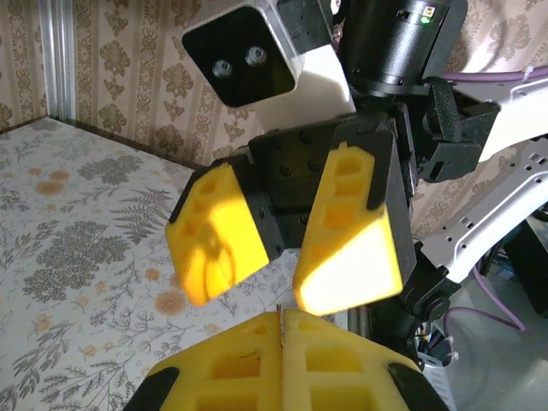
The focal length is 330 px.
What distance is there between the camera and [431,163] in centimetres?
23.4

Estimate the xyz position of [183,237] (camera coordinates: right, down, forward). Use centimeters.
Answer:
(-3.9, 1.3, 13.9)

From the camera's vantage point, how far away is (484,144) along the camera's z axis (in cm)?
25.6

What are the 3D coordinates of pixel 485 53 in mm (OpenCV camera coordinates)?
(371, -272, 587)

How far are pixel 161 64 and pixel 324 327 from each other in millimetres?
737

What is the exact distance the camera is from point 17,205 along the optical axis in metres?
0.503

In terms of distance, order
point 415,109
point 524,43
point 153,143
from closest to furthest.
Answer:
point 415,109 < point 524,43 < point 153,143

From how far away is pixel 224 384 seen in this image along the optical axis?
0.058 meters

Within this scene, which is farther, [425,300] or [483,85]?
[425,300]

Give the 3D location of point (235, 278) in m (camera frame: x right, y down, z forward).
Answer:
(-0.019, 0.033, 0.153)

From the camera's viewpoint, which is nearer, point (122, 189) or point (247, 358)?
point (247, 358)

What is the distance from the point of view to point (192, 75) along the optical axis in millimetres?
691

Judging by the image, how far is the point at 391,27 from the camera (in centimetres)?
18.1

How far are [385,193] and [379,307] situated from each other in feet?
1.411

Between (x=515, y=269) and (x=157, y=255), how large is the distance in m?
0.765

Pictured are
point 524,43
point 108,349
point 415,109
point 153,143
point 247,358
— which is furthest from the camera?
point 153,143

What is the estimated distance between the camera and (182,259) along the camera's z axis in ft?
0.426

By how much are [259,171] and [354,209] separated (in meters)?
0.083

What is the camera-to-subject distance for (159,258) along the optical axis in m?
0.505

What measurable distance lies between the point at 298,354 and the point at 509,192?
1.403ft

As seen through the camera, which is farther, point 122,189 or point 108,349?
point 122,189

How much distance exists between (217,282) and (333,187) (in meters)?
0.064

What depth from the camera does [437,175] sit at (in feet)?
0.794
